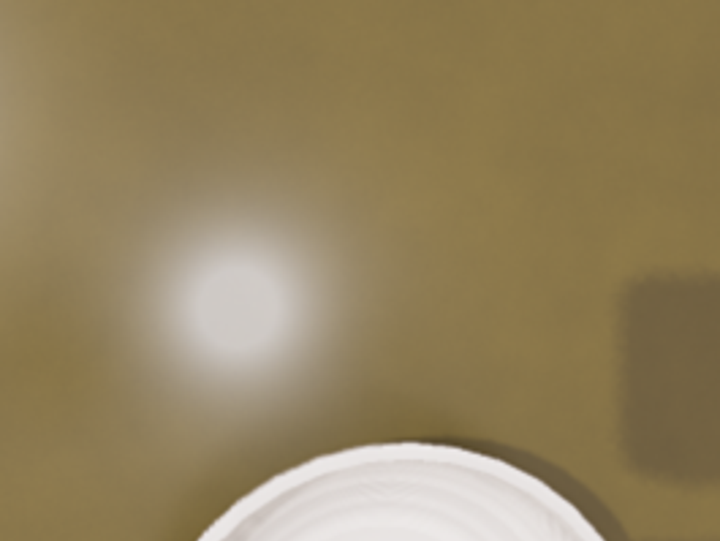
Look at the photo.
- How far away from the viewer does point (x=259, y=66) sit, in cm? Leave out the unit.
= 22.3
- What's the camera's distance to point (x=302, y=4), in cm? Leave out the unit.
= 22.3
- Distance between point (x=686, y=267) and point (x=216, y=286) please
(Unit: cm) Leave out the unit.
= 11.4
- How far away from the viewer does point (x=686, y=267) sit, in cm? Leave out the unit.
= 24.2
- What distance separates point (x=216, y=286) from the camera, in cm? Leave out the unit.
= 22.4
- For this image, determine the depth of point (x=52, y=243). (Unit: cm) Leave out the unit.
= 21.7
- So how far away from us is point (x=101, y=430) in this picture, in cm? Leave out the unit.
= 22.1
